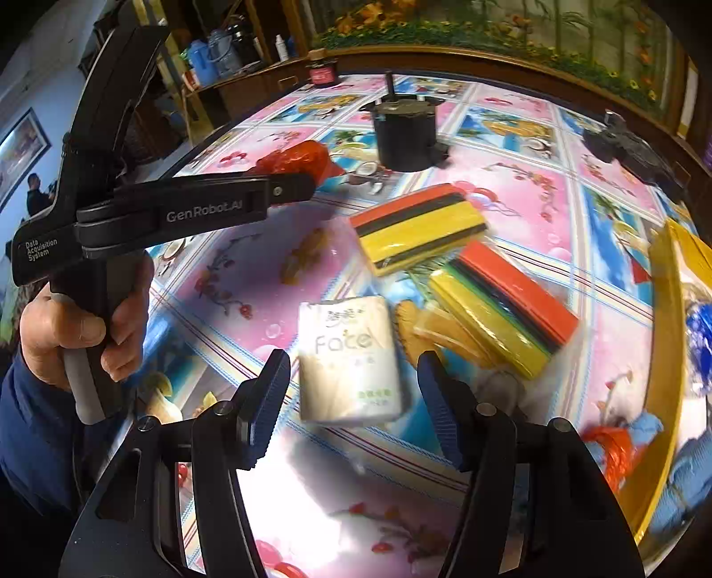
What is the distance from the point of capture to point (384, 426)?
12.3 centimetres

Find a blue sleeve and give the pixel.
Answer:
(37,426)

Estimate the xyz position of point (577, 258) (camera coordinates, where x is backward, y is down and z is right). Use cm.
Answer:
(-14.9, -2.3, 16.4)

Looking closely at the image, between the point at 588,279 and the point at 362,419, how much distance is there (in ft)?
0.57

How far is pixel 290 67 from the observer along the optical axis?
104.2 cm

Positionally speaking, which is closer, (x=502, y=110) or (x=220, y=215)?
(x=220, y=215)

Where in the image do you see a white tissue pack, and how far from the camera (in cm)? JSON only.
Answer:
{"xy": [349, 360], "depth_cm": 11.0}

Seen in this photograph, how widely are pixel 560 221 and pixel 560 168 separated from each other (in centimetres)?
9.6

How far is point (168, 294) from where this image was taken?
7.87 inches

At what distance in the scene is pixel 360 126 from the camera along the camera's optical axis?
0.986 feet

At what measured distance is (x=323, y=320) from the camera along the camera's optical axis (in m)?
0.12

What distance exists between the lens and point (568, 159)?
214 millimetres

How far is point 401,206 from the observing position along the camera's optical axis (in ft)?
0.57

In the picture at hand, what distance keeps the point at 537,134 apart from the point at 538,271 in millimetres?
239

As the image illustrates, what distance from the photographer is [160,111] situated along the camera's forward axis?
225.7 cm

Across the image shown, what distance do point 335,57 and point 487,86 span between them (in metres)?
1.00

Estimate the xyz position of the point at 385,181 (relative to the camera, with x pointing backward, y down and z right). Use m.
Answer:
(-0.224, -0.095, 0.028)

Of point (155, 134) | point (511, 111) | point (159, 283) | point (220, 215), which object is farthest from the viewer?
point (155, 134)

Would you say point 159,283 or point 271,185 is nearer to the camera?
point 271,185
